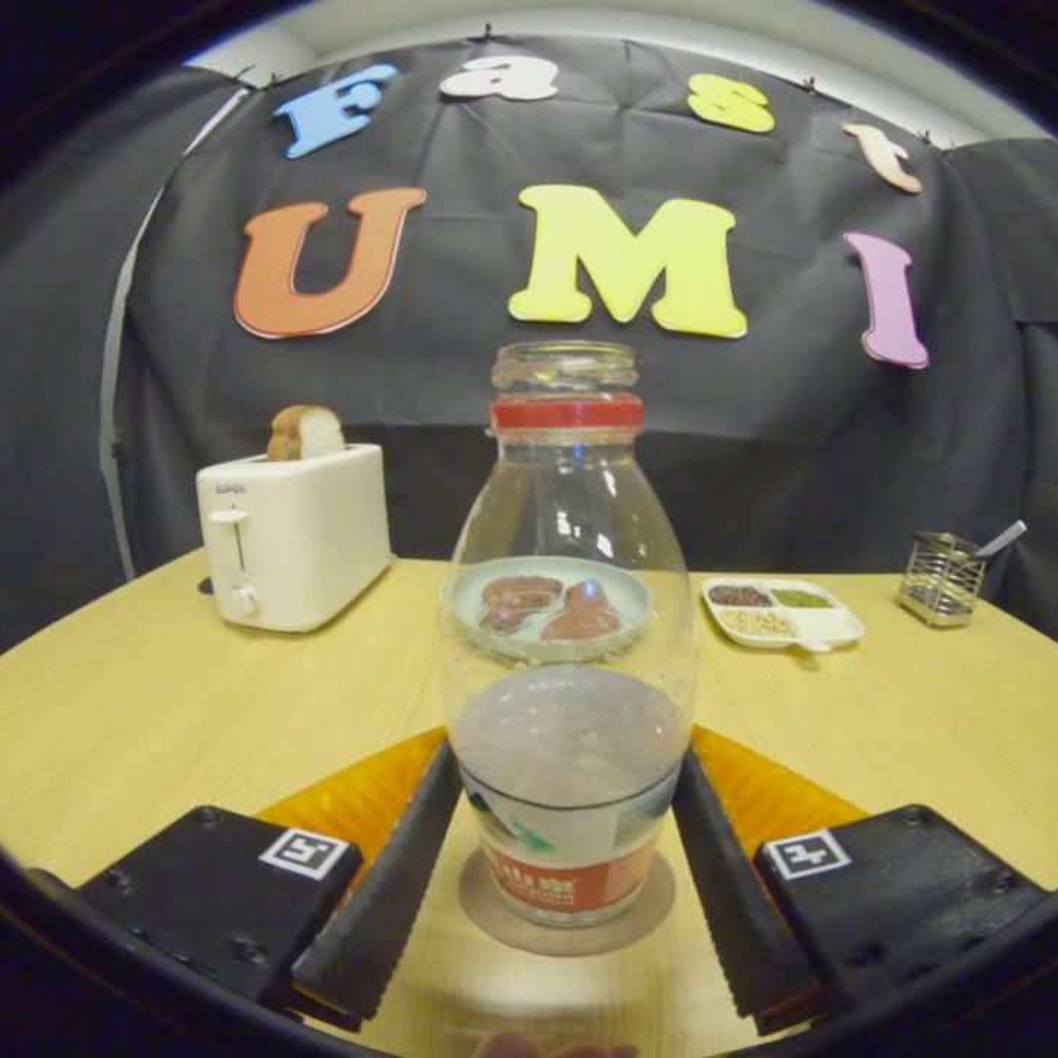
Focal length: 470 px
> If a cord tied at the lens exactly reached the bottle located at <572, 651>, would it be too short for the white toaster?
yes
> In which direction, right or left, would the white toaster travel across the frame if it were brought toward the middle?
right
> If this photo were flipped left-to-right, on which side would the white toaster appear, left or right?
right
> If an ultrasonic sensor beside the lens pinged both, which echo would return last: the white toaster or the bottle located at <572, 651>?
the white toaster
